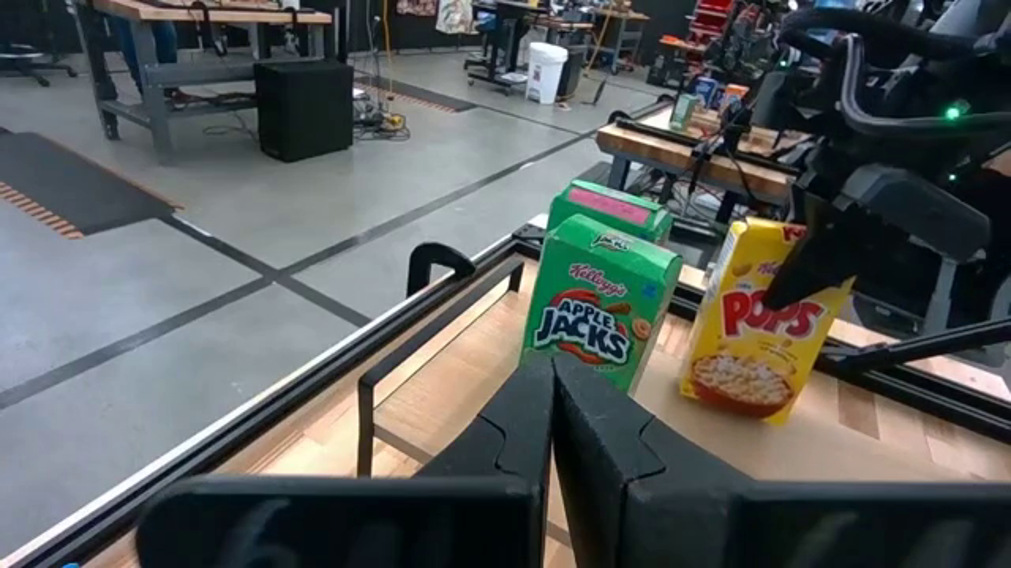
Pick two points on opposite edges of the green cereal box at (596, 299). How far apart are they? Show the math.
True span ≈ 7.6 cm
Opposite edges: (537, 277), (659, 324)
Span in pixels = √((659 − 537)² + (324 − 277)²) = 131 px
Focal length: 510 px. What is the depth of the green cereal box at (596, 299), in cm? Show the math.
Distance from the camera = focal length × true span / span in pixels = 510 × 7.6 / 131 = 29.6 cm
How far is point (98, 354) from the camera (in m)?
1.751
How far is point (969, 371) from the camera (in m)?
0.702
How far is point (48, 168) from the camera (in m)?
2.874
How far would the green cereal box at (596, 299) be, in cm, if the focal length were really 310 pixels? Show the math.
Distance from the camera = focal length × true span / span in pixels = 310 × 7.6 / 131 = 18.0 cm
